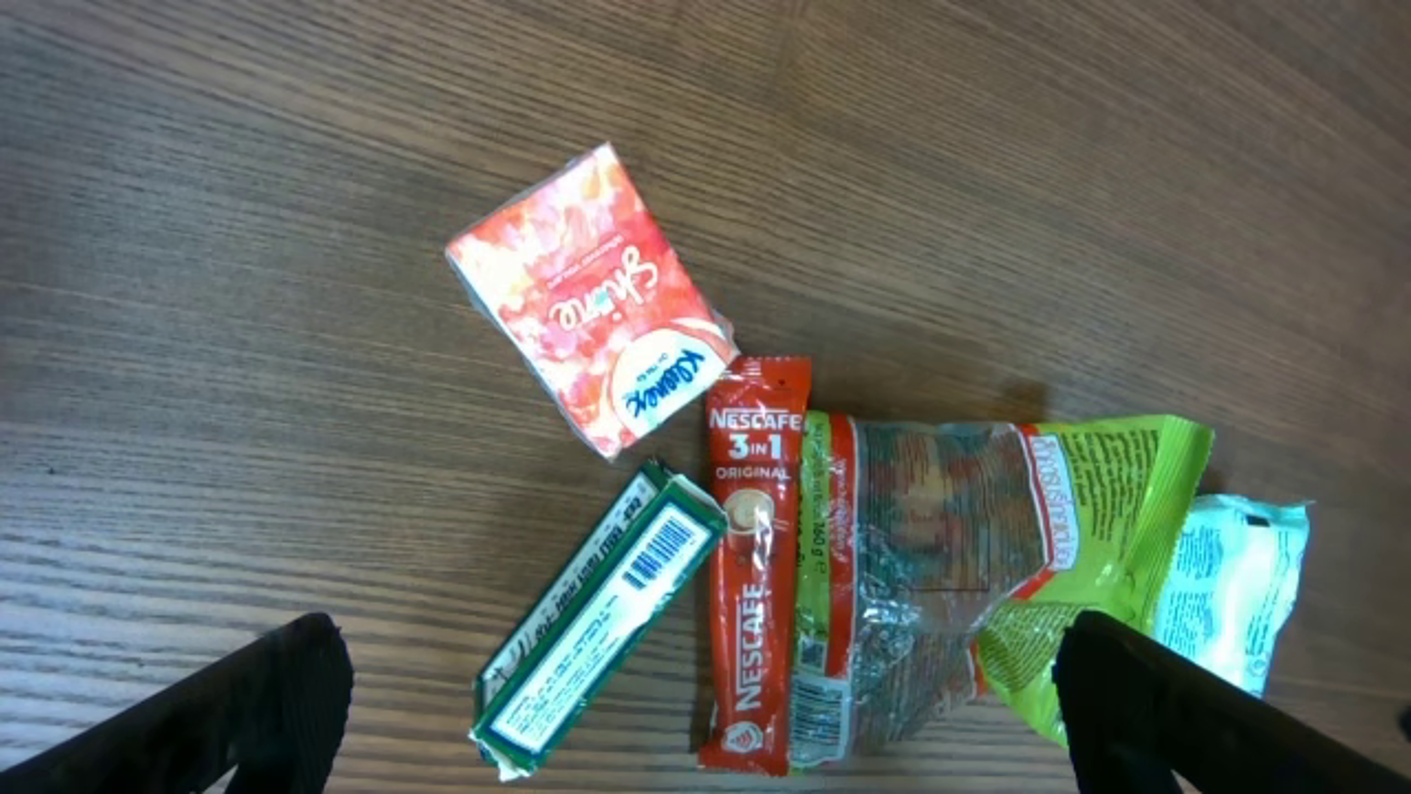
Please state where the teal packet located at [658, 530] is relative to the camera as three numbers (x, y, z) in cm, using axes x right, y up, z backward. (-1.4, -3.8, -20.9)
